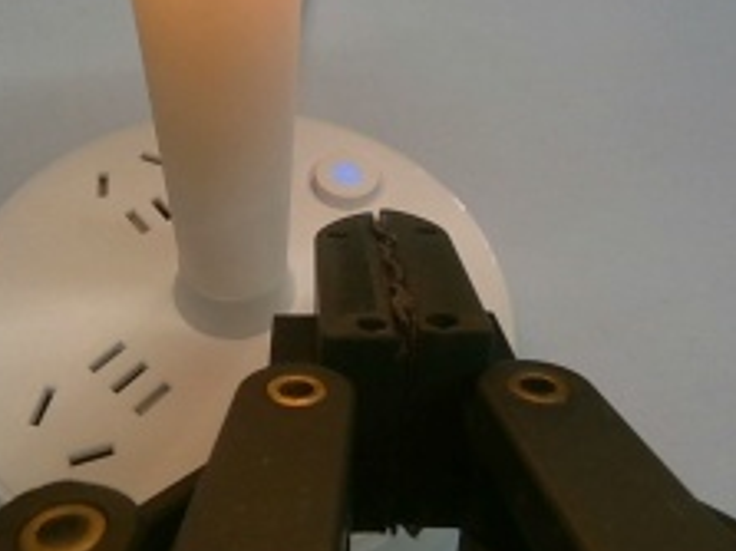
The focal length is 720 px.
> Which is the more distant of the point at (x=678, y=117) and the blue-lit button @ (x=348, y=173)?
the point at (x=678, y=117)
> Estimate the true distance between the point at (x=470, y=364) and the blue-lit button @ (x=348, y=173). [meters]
about 0.098 meters
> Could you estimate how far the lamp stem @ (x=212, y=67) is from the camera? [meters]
about 0.092 meters
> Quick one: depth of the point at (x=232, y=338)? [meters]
about 0.142 meters
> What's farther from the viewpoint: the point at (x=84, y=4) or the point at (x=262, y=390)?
the point at (x=84, y=4)
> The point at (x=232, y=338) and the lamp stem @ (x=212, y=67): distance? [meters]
about 0.064 meters
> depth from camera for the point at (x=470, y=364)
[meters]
about 0.078 meters
